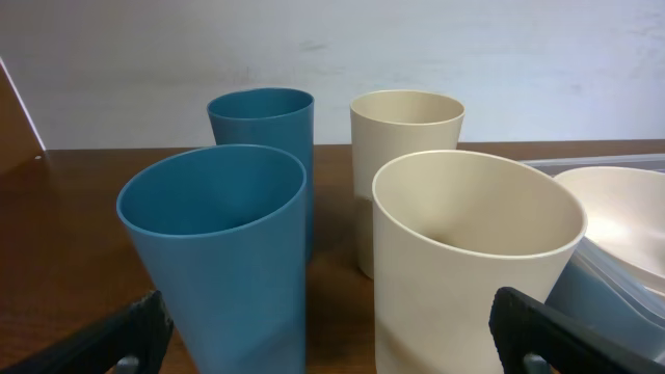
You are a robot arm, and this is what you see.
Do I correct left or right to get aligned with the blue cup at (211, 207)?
Left.

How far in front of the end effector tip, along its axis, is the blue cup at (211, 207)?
11.1 centimetres.

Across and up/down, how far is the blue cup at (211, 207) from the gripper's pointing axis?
Left: 7.5 centimetres / down: 3.1 centimetres.

